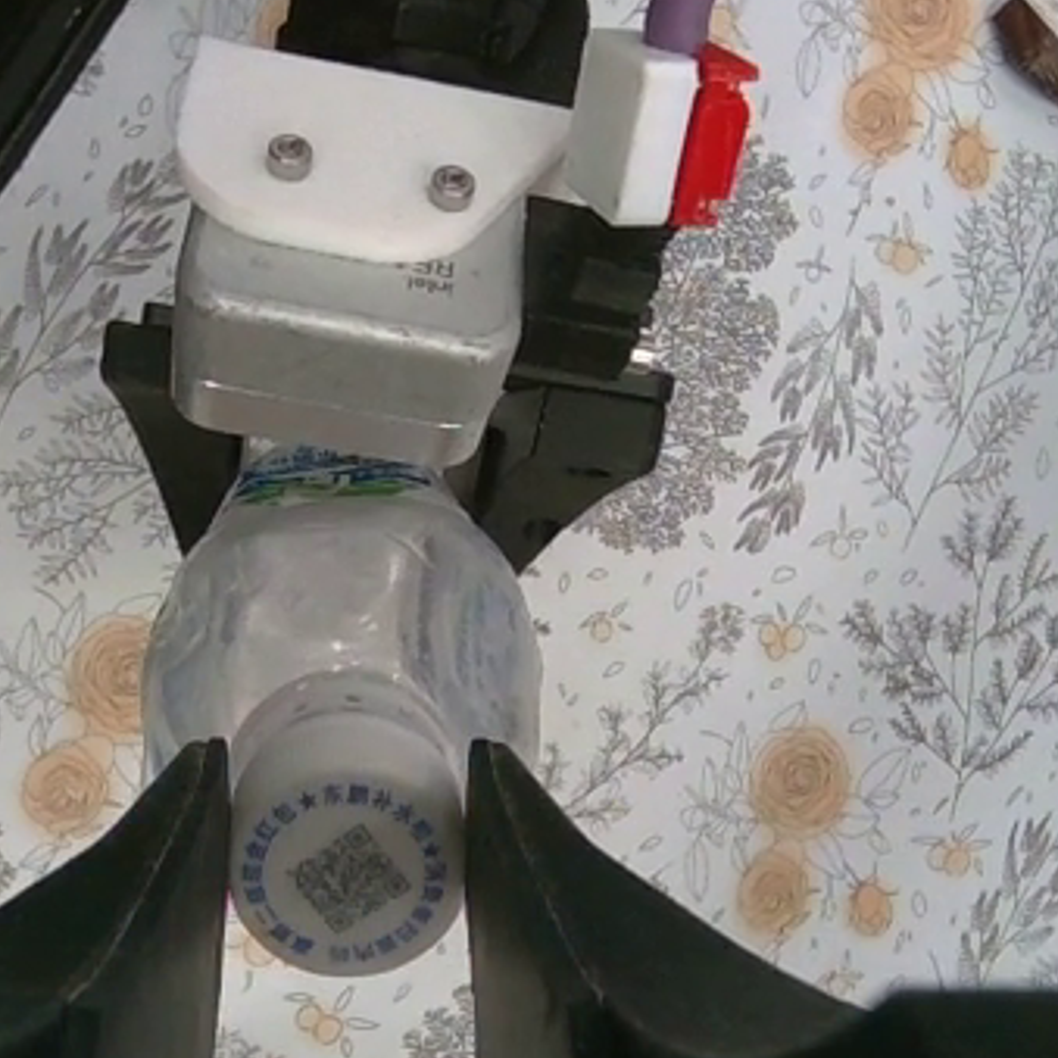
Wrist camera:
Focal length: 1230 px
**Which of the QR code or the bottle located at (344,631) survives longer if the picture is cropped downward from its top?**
The QR code.

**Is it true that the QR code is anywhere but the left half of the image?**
No.

